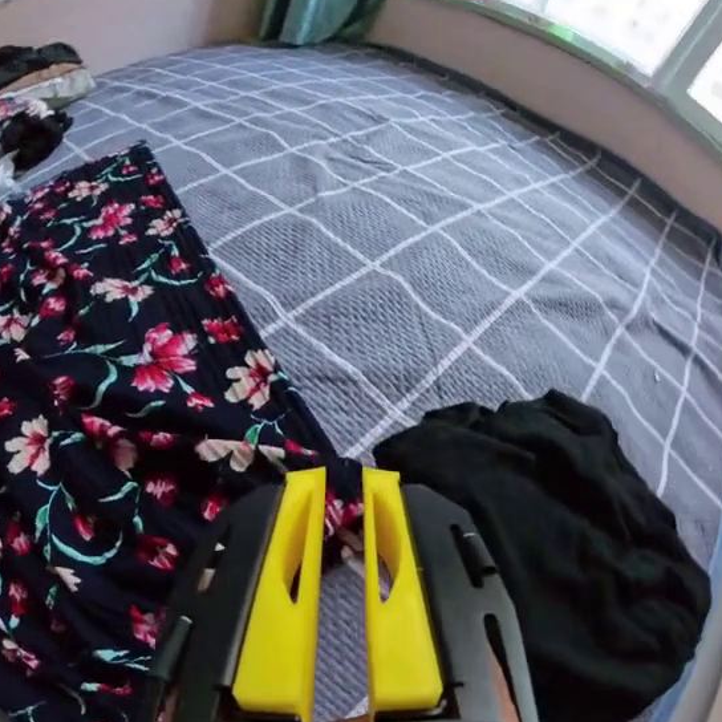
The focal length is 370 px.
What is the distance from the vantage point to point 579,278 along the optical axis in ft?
2.127

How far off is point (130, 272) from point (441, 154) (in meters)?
0.702

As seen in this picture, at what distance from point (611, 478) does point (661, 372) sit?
390 millimetres

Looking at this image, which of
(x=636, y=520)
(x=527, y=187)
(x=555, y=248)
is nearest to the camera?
(x=636, y=520)

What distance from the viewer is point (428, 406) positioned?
41.7 centimetres

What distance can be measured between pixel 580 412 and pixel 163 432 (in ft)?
1.467

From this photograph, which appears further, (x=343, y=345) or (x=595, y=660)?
(x=343, y=345)

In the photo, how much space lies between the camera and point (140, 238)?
498 millimetres

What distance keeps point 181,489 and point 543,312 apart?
55.6 centimetres

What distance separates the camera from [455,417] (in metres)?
0.391

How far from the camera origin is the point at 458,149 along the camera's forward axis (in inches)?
34.13

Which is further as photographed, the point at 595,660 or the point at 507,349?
the point at 507,349

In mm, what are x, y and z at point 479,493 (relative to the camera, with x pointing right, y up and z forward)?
(104, -109, 297)

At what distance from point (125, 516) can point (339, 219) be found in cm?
50.3

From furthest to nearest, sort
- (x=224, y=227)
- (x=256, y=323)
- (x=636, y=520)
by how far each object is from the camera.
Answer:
(x=224, y=227) > (x=256, y=323) > (x=636, y=520)

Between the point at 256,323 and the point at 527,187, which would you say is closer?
the point at 256,323

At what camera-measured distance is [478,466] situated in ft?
1.043

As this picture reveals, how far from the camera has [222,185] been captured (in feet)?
2.006

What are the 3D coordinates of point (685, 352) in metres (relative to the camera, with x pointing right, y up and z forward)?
(0.675, 0.074, 0.625)

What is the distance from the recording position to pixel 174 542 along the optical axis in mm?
265

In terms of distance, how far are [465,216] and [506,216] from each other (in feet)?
0.350

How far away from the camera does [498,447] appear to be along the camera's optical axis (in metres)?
0.333

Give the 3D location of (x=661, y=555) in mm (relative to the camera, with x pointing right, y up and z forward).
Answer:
(336, -183, 288)
